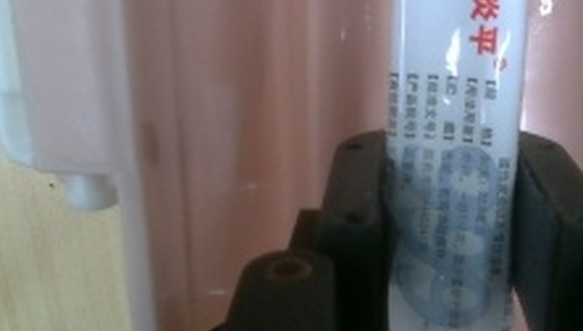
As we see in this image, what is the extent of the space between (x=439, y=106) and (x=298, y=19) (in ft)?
0.38

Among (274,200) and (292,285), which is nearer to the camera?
(292,285)

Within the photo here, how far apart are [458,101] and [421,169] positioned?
0.036ft

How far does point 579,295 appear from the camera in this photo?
0.215ft

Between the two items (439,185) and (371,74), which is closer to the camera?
(439,185)

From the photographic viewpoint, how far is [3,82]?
0.293 ft

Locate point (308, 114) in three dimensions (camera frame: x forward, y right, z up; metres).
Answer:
(0.192, 0.006, 0.017)

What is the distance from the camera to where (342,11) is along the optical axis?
17.8cm

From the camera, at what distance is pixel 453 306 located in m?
0.08

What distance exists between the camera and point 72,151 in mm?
90

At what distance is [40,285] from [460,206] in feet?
0.63

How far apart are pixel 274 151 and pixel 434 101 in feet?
0.42

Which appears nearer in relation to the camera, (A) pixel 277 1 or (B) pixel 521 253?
(B) pixel 521 253

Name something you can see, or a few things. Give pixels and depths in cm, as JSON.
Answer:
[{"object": "tube", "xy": [455, 88], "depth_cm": 7.1}]

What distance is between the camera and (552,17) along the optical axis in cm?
17.1

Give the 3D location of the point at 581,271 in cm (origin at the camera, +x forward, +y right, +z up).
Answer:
(6.5, 3.5, -1.3)

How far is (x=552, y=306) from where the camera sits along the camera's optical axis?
2.65 inches

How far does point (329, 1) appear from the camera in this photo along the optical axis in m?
0.18
